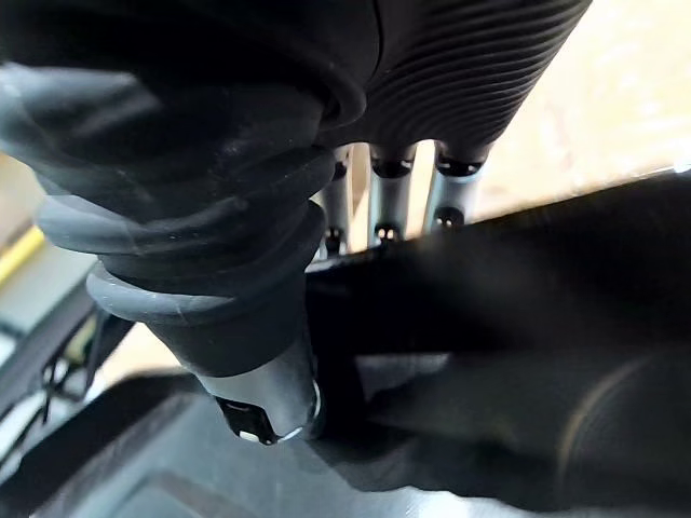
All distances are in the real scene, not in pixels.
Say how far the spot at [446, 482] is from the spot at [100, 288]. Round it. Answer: 4 inches
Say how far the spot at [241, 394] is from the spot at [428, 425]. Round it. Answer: 3 inches
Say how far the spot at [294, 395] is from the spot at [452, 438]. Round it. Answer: 2 inches
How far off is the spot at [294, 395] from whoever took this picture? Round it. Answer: 4 inches
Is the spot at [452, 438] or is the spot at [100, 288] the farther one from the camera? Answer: The spot at [452, 438]
